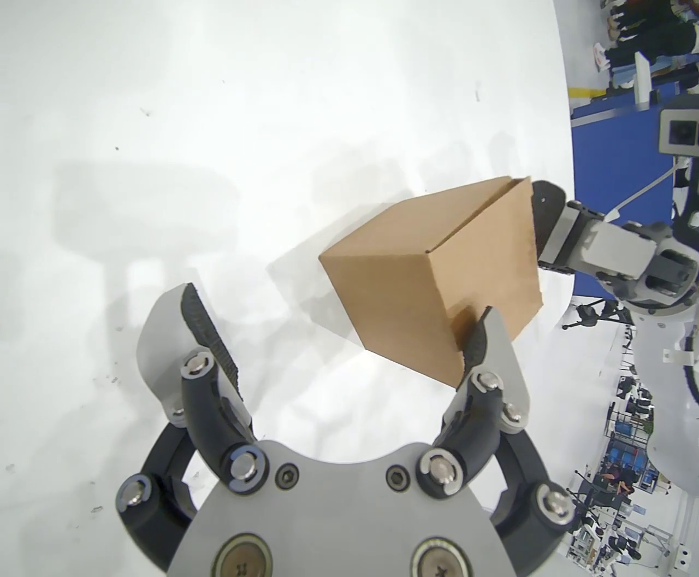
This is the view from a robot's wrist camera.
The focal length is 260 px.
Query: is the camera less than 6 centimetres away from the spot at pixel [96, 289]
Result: no
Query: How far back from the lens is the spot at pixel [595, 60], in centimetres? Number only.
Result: 256.8
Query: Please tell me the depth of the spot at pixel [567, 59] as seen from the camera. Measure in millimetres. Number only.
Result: 2089
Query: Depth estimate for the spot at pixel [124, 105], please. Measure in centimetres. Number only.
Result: 10.0
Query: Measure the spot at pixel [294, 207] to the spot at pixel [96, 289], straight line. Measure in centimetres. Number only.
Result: 10.0
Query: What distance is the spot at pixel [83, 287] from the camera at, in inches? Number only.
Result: 4.0
